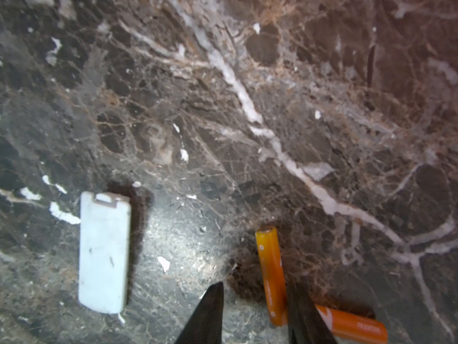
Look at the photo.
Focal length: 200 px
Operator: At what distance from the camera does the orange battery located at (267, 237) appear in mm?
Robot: 96
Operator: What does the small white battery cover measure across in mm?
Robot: 26
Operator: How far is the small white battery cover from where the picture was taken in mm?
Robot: 97
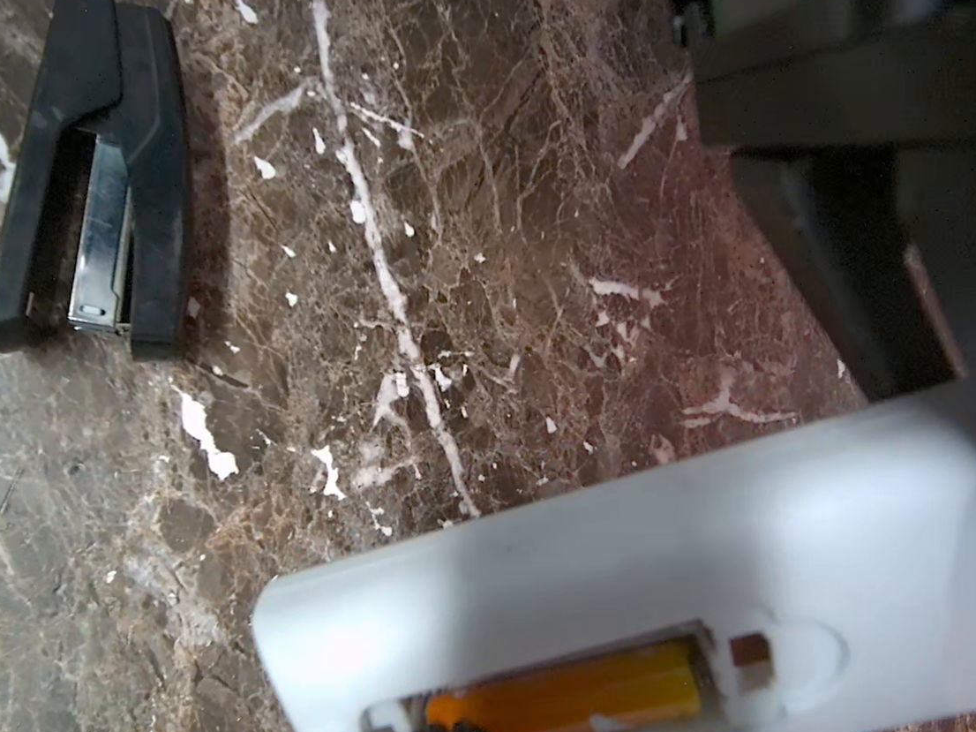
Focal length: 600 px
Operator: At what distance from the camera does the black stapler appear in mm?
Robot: 179
